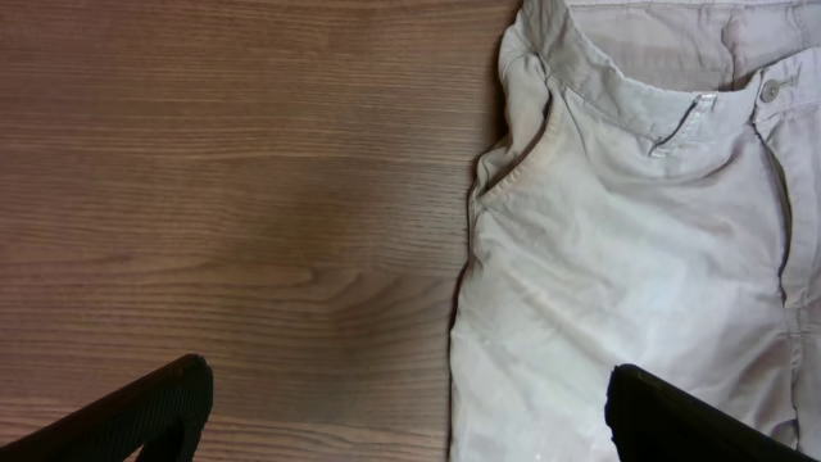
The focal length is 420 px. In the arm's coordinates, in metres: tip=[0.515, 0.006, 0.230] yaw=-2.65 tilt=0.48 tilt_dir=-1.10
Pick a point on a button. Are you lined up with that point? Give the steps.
Button: pixel (771, 87)
Spot straight below the gripper: (407, 282)
Offset right in the image ≈ 0.291 m
Offset up in the image ≈ 0.157 m
Image right, in the arm's axes = (cos(yaw), sin(yaw)) = (cos(-2.65), sin(-2.65)) = (-0.882, -0.472)
Image up, in the arm's axes = (-sin(yaw), cos(yaw)) = (0.472, -0.882)
Move = offset right · image right + offset up · image up = 0.291 · (-0.882, -0.472) + 0.157 · (0.472, -0.882) = (-0.183, -0.276) m
Goal = tip + move = (0.515, 0.006) + (-0.183, -0.276) = (0.332, -0.270) m
Distance to move = √((-0.183)² + (-0.276)²) = 0.331 m
Lined up (within 0.02 m)? 0.331 ≥ 0.02, so no
